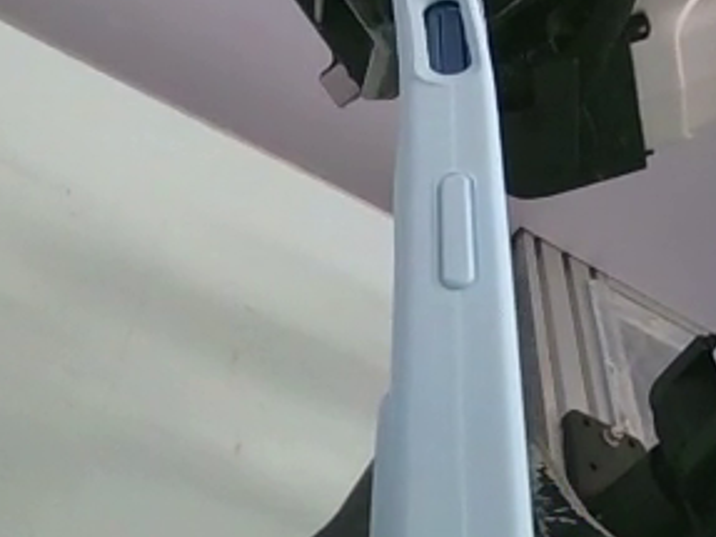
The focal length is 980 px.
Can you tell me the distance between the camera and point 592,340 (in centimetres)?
76.2

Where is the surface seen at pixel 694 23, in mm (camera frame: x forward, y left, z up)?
(330, -117, 85)

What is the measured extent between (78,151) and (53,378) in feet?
0.603

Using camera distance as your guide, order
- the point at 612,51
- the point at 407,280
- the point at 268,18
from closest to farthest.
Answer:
the point at 407,280 < the point at 612,51 < the point at 268,18

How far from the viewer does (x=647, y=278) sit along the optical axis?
853 mm

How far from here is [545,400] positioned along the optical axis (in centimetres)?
66.8

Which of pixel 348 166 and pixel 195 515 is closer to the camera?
pixel 195 515

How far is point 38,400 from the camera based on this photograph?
1.515 feet

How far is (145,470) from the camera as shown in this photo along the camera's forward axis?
46.1cm

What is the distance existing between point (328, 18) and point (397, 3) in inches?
3.90

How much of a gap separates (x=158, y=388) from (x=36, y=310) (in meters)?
0.070

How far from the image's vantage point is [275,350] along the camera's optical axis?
22.36 inches

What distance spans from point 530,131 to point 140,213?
1.064 ft

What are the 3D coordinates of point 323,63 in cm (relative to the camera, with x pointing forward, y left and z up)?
(75.5, 2.4, 15.4)

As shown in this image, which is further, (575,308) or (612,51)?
(575,308)

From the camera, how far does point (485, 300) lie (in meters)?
0.093

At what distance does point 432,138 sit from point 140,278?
46.0cm

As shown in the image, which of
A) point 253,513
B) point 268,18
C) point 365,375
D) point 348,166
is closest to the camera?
point 253,513

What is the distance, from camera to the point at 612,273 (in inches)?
33.58

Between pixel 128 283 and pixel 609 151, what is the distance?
301 millimetres

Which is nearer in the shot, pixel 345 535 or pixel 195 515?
pixel 345 535

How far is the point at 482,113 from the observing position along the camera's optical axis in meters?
0.116

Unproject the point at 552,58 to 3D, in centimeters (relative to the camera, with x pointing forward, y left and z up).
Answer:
(32.0, -6.4, 6.9)
